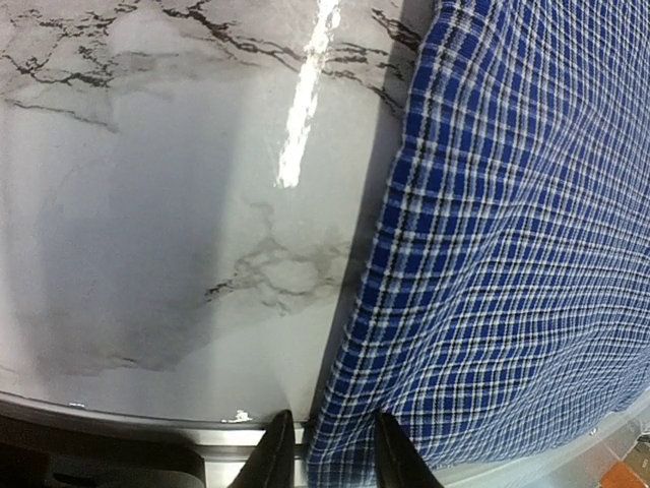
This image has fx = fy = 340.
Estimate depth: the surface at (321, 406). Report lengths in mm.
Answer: 92 mm
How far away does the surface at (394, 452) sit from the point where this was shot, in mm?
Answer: 68 mm
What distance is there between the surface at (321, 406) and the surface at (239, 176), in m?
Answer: 0.067 m
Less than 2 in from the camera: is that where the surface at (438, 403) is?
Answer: No
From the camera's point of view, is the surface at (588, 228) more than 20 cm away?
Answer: No
